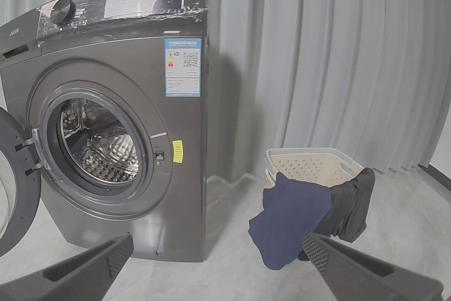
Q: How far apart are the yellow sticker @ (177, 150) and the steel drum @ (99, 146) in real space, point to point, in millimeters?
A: about 523 millimeters
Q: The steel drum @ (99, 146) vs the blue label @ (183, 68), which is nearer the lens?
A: the blue label
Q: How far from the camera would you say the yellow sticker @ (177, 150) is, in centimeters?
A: about 39.4 centimeters
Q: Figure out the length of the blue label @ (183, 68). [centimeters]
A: about 11.0 centimeters
